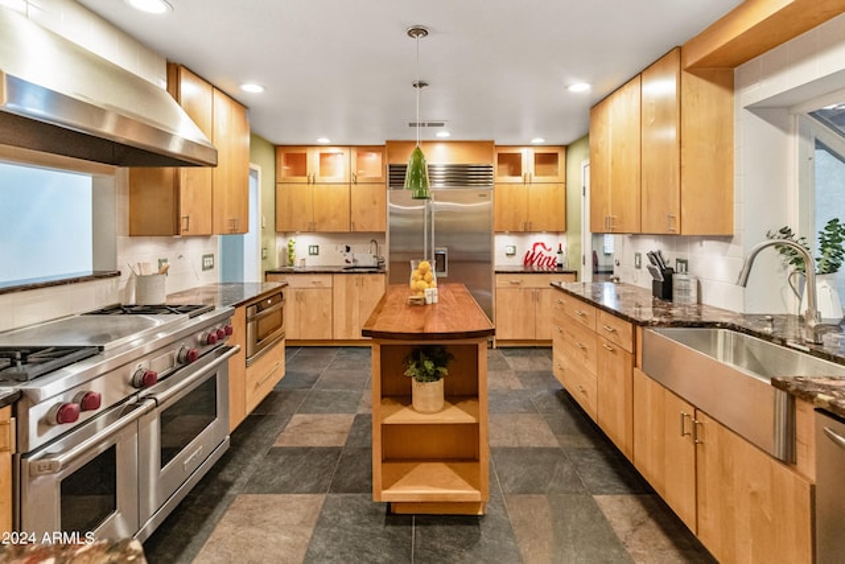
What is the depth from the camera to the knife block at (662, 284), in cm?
307.4
